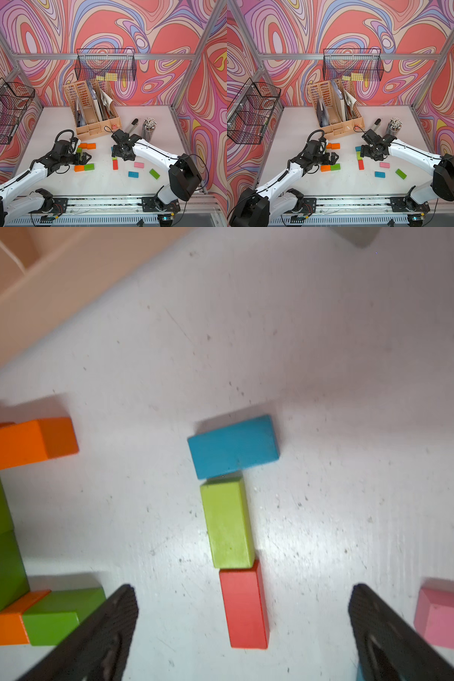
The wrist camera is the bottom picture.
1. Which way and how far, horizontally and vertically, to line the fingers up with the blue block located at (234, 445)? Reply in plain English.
It needs 0.011 metres to the left and 0.015 metres up.
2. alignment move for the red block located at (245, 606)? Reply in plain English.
Shift 0.003 metres to the left and 0.093 metres down.
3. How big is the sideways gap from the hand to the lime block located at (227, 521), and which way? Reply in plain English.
Just about 0.016 metres to the left.
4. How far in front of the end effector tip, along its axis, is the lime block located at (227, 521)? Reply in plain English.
0.081 metres ahead.
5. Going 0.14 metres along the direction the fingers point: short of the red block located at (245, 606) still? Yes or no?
no
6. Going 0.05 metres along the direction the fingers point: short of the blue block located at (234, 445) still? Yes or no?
yes
